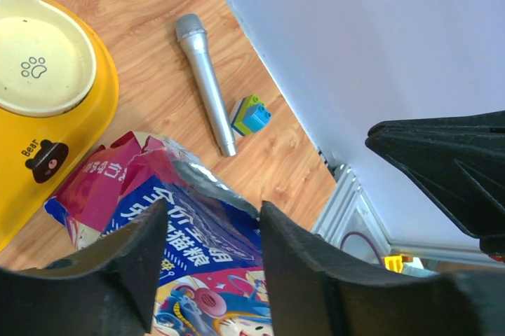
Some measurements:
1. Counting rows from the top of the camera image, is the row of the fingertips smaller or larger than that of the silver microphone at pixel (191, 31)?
larger
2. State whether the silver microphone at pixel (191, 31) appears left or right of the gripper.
left
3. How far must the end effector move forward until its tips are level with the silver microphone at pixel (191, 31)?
37.7 cm
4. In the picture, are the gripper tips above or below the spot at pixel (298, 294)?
above
